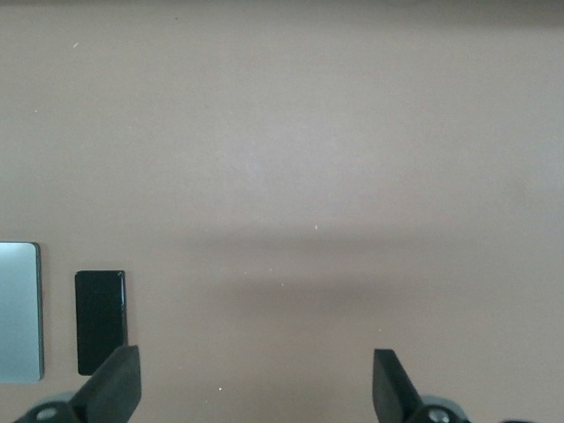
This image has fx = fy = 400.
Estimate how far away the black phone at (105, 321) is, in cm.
60.8
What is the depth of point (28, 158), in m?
0.573
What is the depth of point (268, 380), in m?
0.593
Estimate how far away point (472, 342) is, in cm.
58.8
